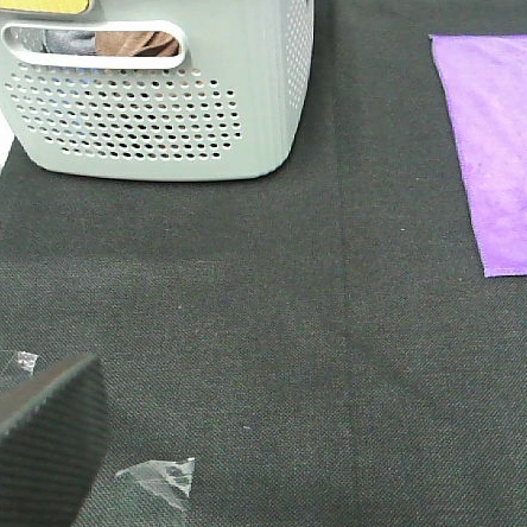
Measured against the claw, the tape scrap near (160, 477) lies left.
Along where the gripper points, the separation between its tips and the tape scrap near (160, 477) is 18.3 cm.
